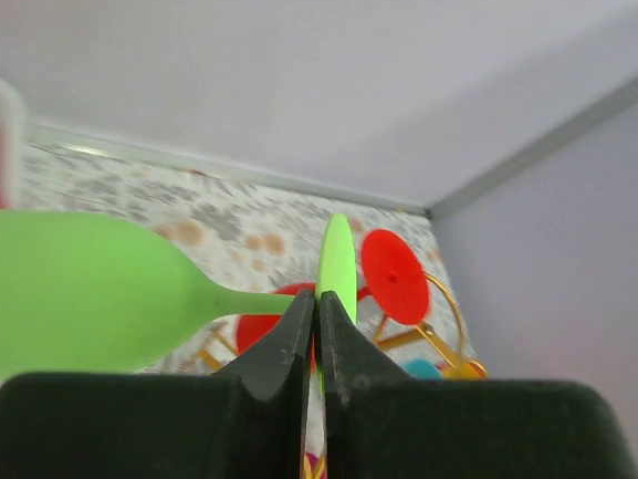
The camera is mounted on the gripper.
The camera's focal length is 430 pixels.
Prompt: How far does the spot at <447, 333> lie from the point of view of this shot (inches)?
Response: 35.4in.

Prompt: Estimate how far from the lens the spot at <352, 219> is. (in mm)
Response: 876mm.

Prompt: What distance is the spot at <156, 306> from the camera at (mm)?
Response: 169mm.

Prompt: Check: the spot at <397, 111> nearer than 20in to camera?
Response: No.

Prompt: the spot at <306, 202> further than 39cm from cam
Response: Yes.

